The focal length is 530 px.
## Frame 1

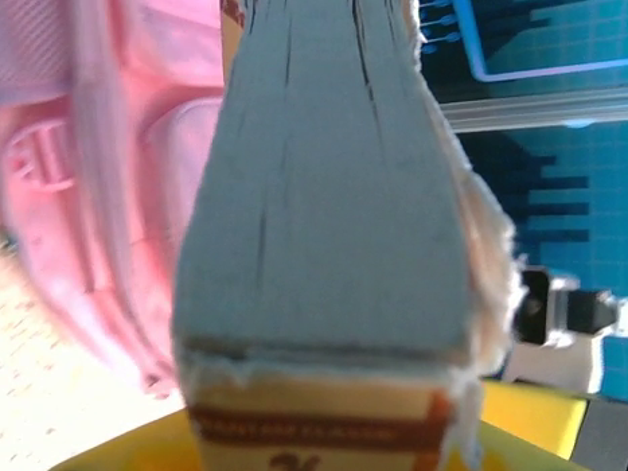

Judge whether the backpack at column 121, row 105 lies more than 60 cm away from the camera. Nope
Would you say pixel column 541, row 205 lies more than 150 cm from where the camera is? Nope
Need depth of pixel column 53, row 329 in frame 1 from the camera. ~29.9 cm
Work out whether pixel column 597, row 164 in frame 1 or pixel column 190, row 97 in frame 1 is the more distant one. Pixel column 597, row 164 in frame 1
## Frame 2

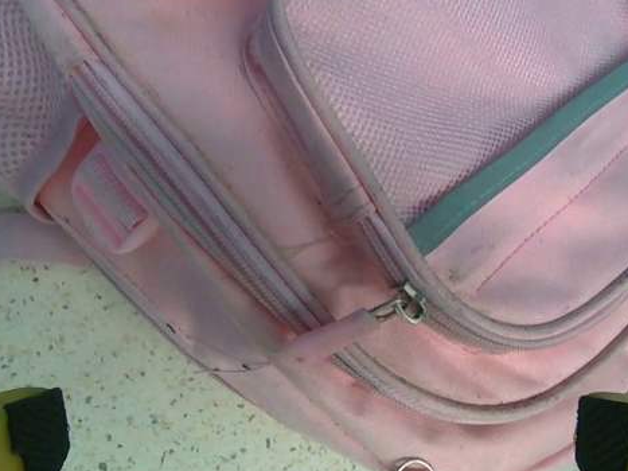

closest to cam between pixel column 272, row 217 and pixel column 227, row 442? Pixel column 272, row 217
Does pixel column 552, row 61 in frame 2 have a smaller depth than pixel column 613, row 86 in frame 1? Yep
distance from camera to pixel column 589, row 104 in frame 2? ~19.4 cm
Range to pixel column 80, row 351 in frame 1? ~31.7 cm
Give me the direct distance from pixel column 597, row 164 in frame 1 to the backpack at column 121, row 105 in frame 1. ~76.4 cm
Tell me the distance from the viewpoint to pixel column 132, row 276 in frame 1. ~26.9 cm
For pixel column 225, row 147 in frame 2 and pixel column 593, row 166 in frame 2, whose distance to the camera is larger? Pixel column 593, row 166 in frame 2
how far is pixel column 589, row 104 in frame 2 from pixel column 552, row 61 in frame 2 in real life ~2.2 cm
